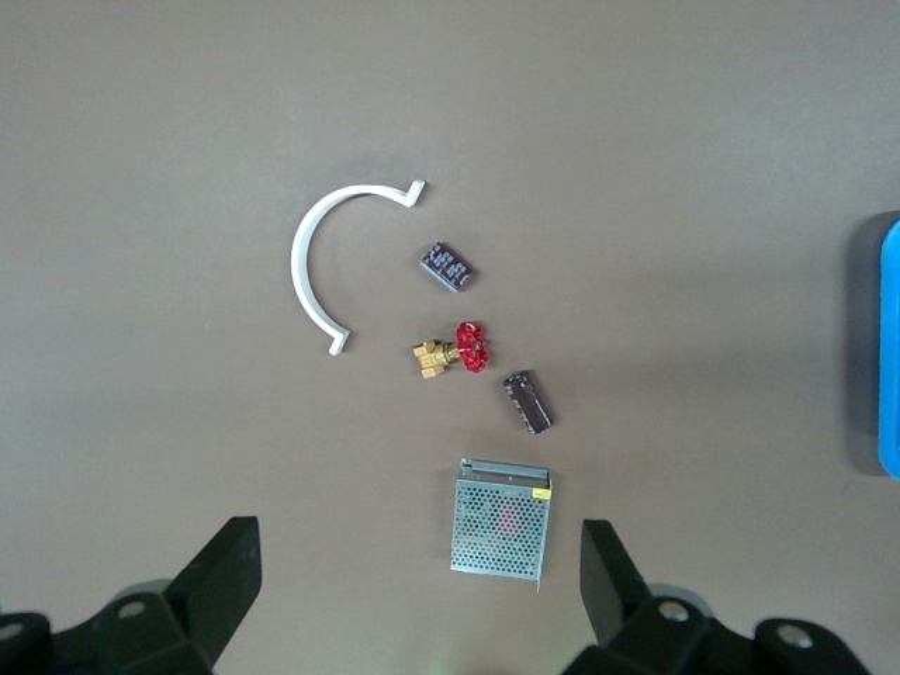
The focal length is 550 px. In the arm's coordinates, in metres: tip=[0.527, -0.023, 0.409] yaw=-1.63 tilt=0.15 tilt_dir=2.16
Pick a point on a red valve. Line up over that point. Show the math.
Red valve: pixel (473, 343)
Going straight down, the gripper lands at: (490, 332)
Gap right in the picture ≈ -0.016 m
Gap up in the picture ≈ -0.006 m
Picture right, in the arm's axes = (cos(yaw), sin(yaw)) = (cos(-1.63), sin(-1.63)) = (-0.059, -0.998)
Picture up, in the arm's axes = (-sin(yaw), cos(yaw)) = (0.998, -0.059)
Move = gap right · picture right + gap up · picture up = -0.016 · (-0.059, -0.998) + (-0.006) · (0.998, -0.059) = (-0.005, 0.016) m
Goal = tip + move = (0.527, -0.023) + (-0.005, 0.016) = (0.522, -0.007) m
Distance to move = √((-0.005)² + 0.016²) = 0.017 m
Lined up already (within 0.02 m)? 0.017 < 0.02, so yes
